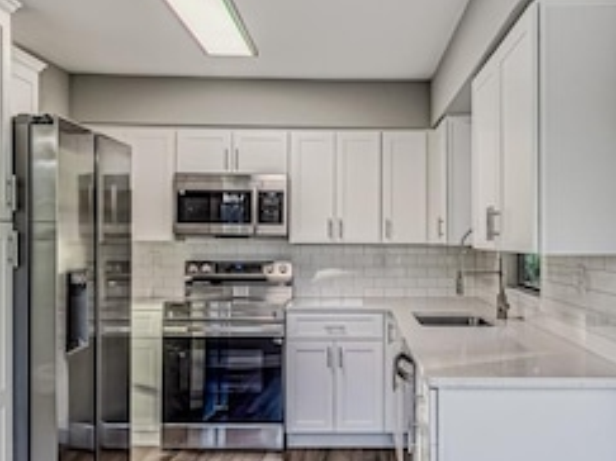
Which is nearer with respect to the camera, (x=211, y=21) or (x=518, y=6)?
(x=518, y=6)

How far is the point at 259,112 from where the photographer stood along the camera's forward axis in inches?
196

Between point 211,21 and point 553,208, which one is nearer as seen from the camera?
point 553,208

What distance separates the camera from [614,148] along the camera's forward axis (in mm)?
2247

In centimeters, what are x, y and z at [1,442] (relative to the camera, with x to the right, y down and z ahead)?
(-107, 75, 264)

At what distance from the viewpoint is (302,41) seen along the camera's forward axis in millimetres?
4044

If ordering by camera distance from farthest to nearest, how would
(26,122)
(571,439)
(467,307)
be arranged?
(467,307), (26,122), (571,439)

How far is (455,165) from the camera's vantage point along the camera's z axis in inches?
170

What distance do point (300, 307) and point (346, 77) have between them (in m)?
1.55

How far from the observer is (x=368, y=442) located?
186 inches

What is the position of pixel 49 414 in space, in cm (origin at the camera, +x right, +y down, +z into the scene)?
(-97, 69, 282)

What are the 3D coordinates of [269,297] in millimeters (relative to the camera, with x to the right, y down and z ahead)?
(-240, 446, 4884)

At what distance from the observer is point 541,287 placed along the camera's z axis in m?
3.43

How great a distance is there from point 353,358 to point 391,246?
92cm

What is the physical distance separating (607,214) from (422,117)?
111 inches

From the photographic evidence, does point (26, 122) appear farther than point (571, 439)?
Yes

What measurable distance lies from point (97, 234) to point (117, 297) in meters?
0.43

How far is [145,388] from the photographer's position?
487 centimetres

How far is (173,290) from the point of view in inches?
205

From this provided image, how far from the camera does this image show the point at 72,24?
3.80 m

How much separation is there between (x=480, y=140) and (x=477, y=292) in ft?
6.73

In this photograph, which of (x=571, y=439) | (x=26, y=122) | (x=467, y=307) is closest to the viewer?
(x=571, y=439)

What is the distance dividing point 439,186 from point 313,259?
1089mm
